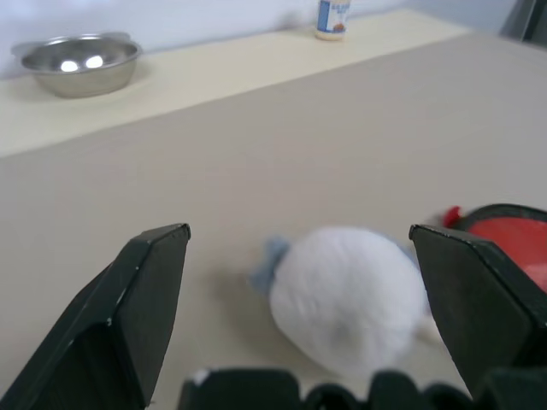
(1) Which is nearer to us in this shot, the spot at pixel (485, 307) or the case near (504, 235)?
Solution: spot at pixel (485, 307)
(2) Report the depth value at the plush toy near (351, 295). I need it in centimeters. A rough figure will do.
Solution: 15
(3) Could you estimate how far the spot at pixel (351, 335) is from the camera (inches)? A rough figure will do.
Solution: 6
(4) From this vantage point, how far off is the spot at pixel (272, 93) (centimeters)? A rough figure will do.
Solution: 46
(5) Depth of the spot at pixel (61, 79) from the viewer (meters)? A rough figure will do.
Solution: 0.41
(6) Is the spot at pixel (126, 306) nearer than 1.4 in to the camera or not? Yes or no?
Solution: No.
